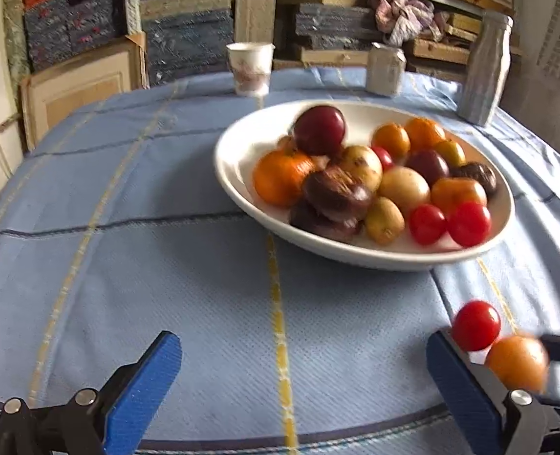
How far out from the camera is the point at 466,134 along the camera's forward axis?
1.233ft

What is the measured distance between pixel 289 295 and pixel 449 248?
115mm

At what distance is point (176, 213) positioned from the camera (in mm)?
237

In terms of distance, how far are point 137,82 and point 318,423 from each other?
132.4 centimetres

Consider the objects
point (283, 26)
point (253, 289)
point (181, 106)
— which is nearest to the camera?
point (253, 289)

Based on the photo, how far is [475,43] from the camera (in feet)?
1.135

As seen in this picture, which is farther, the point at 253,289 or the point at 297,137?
the point at 297,137

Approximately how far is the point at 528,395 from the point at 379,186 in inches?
6.84

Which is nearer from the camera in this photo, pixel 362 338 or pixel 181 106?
pixel 362 338

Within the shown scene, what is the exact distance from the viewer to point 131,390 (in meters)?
0.070

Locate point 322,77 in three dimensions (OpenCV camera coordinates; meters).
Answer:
(0.077, -0.291, 0.529)

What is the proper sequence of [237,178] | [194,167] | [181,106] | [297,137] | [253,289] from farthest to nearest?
1. [181,106]
2. [194,167]
3. [237,178]
4. [297,137]
5. [253,289]

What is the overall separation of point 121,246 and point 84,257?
1.38 inches

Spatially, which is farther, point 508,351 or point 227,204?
point 227,204

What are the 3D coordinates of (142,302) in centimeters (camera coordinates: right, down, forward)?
(-8.9, 4.6, 17.4)

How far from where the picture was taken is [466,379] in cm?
7.1

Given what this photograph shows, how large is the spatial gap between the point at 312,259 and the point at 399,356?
85mm

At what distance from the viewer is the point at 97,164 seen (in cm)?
30.9

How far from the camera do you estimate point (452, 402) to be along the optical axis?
0.248 ft

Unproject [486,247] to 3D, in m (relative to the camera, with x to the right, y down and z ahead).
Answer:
(0.125, 0.010, 0.152)

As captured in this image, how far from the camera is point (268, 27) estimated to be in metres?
1.110

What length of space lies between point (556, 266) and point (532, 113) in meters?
1.588

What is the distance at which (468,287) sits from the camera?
177 mm
